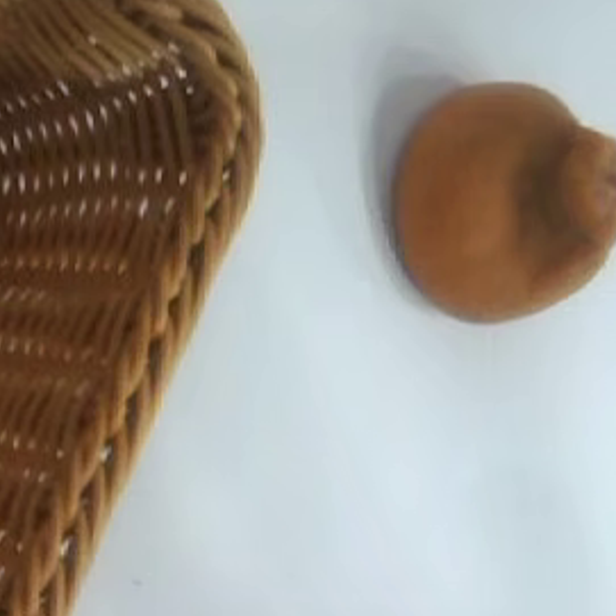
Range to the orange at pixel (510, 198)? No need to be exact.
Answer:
around 16 in
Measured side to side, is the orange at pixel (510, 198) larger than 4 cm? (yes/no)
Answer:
yes
